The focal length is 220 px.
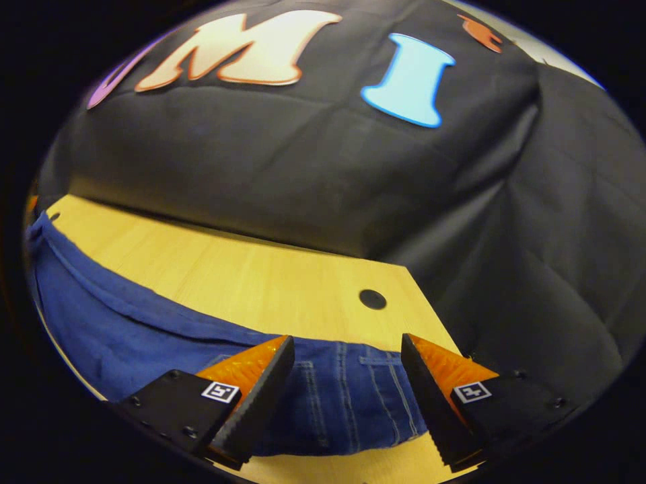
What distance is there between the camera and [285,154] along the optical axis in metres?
0.311

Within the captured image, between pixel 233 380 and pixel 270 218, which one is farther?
pixel 270 218

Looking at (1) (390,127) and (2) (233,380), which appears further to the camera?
(1) (390,127)

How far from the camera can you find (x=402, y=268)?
1.532 feet

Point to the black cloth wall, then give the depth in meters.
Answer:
(321, 174), 0.342 meters

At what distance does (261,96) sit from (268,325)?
0.365m

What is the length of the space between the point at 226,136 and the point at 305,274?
11.35 inches

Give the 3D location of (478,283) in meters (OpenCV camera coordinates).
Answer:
(0.449, 0.137, 0.497)

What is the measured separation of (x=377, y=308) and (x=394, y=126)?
34.9cm

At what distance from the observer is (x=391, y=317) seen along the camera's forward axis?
319 millimetres

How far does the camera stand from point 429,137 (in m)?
0.317

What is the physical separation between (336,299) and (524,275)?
0.508m

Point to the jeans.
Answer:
(121, 316)

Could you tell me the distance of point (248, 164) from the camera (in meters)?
0.312

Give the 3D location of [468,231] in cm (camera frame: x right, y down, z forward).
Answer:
(38.4, -3.4, 48.2)

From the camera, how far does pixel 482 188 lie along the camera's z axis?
0.412m

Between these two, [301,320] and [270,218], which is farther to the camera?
[270,218]

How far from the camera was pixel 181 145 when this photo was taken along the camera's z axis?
266 mm

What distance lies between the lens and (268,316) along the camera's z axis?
0.856 feet
